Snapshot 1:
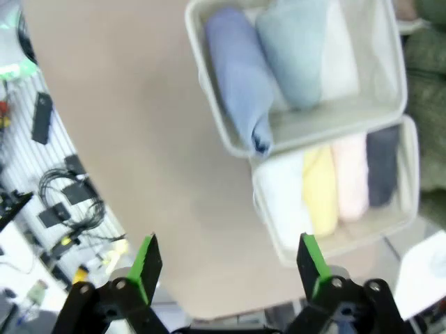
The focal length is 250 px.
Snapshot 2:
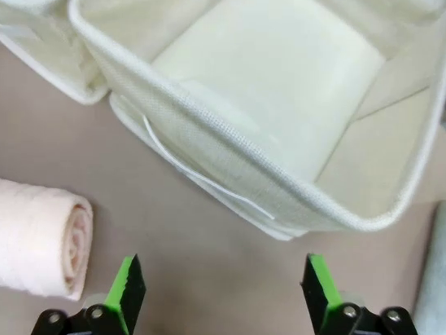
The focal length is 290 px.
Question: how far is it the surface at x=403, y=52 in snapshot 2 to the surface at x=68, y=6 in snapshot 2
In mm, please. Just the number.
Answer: 328

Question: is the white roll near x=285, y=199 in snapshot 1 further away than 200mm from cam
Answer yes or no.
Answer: Yes

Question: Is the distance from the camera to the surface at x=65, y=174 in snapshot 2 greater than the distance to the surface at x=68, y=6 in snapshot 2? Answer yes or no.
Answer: Yes

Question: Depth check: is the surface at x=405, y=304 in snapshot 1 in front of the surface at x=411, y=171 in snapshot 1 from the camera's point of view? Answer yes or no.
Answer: No

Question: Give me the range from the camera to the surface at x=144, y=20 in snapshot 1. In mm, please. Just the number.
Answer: 371

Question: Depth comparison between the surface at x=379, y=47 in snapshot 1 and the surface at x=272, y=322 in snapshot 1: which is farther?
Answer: surface at x=272, y=322 in snapshot 1

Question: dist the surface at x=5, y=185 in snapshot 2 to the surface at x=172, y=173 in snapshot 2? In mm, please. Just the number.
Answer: 145

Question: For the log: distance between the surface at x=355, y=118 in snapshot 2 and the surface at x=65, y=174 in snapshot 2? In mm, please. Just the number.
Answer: 290

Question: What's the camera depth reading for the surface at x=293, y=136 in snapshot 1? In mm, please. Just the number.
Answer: 344

